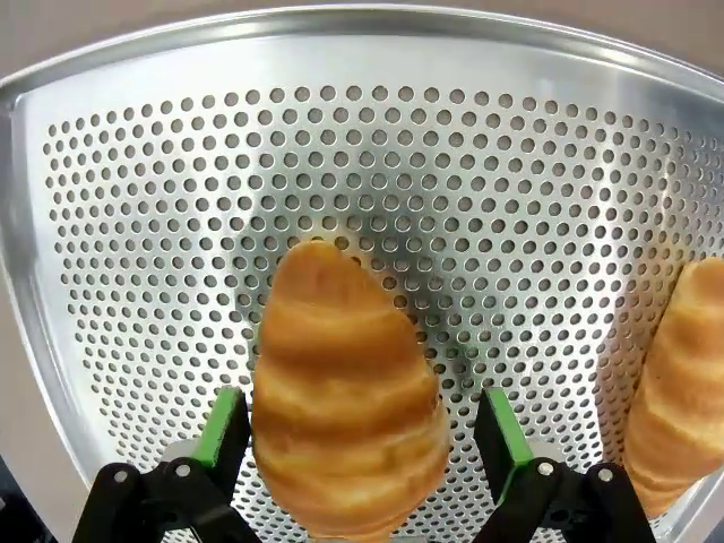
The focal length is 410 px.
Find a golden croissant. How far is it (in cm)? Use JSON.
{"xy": [345, 420], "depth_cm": 11.2}
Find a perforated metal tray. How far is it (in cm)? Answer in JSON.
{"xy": [509, 170], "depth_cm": 12.7}
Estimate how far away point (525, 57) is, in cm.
11.2
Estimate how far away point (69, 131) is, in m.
0.12
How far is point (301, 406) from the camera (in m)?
0.11
